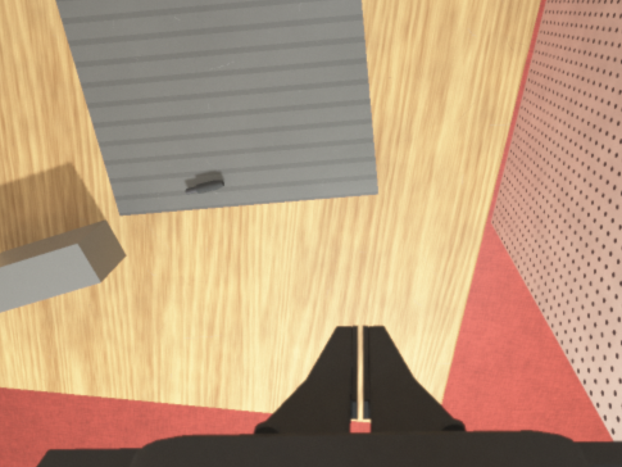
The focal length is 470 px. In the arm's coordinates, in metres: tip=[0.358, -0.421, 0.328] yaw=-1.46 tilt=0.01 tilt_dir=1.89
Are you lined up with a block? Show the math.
Block: pixel (46, 268)
Where the gripper would land: (364, 113)
Gap right in the image ≈ -0.268 m
Gap up in the image ≈ -0.125 m
Image right, in the arm's axes = (cos(yaw), sin(yaw)) = (cos(-1.46), sin(-1.46)) = (0.111, -0.994)
Image up, in the arm's axes = (-sin(yaw), cos(yaw)) = (0.994, 0.111)
Move = gap right * image right + gap up * image up = -0.268 * (0.111, -0.994) + (-0.125) * (0.994, 0.111) = (-0.154, 0.253) m
Target = tip + move = (0.358, -0.421) + (-0.154, 0.253) = (0.204, -0.168) m
Distance to move = sqrt((-0.154)^2 + 0.253^2) = 0.296 m
Lined up (within 0.02 m)? 0.296 >= 0.02, so no
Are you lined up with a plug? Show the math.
Plug: pixel (205, 186)
Where the gripper would land: (364, 113)
Gap right in the image ≈ -0.139 m
Gap up in the image ≈ -0.064 m
Image right, in the arm's axes = (cos(yaw), sin(yaw)) = (cos(-1.46), sin(-1.46)) = (0.111, -0.994)
Image up, in the arm's axes = (-sin(yaw), cos(yaw)) = (0.994, 0.111)
Move = gap right * image right + gap up * image up = -0.139 * (0.111, -0.994) + (-0.064) * (0.994, 0.111) = (-0.079, 0.131) m
Target = tip + move = (0.358, -0.421) + (-0.079, 0.131) = (0.279, -0.290) m
Distance to move = sqrt((-0.079)^2 + 0.131^2) = 0.153 m
Lined up (within 0.02 m)? 0.153 >= 0.02, so no
